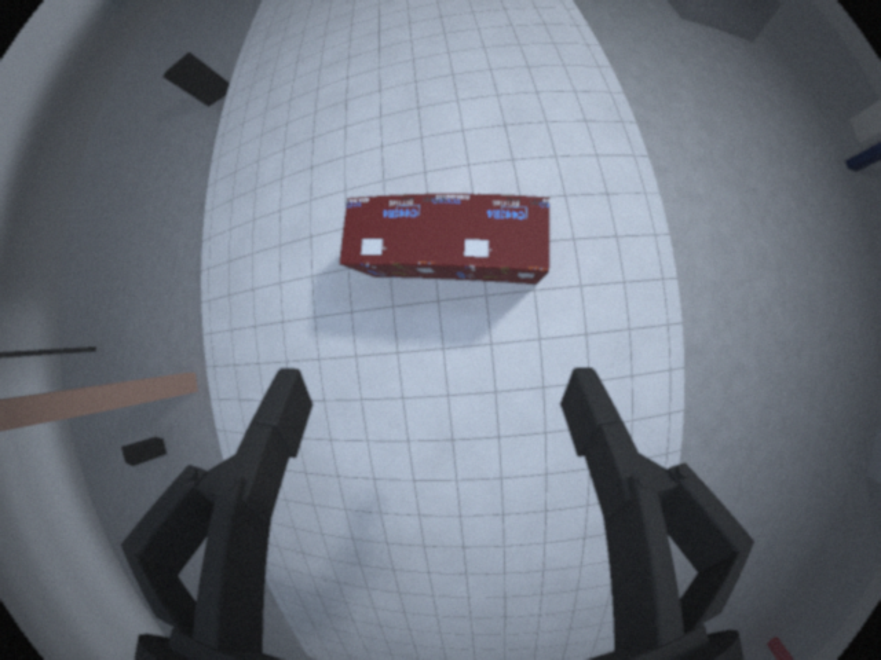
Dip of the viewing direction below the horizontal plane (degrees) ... 80
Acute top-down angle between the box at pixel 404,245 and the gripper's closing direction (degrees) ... 4
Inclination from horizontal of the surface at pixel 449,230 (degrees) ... 0
